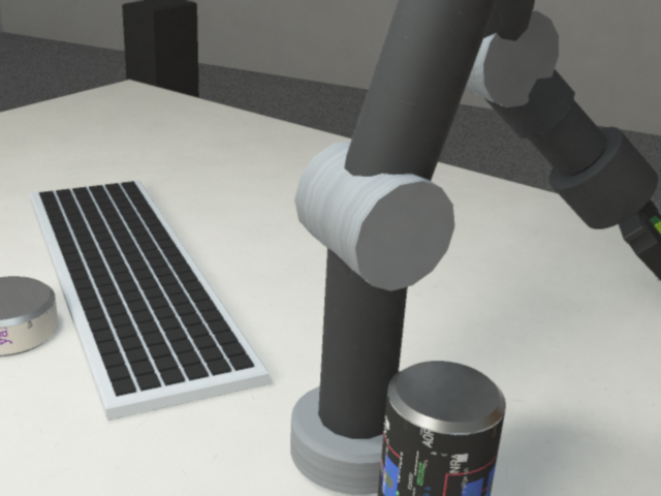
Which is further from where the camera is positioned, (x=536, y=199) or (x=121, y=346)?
(x=536, y=199)

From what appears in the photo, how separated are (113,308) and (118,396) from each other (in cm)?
12.7

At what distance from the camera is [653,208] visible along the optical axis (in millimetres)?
713

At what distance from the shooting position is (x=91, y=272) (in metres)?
0.787

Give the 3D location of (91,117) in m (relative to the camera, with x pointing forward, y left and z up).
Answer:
(1.262, 0.366, 0.200)

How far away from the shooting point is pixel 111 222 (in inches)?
34.97

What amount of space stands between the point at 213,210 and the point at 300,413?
0.438 metres

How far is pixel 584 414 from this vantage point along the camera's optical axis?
2.154 ft

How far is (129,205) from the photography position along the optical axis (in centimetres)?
93.2

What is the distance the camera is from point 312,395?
0.602 metres

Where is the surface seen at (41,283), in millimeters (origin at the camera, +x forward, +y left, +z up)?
(726, 255, -31)

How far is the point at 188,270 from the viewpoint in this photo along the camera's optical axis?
801 mm

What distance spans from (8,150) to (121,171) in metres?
0.176

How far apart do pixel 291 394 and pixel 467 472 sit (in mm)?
230

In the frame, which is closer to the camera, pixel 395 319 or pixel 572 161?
pixel 395 319

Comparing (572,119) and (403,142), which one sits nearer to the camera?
(403,142)

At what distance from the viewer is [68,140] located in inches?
45.89
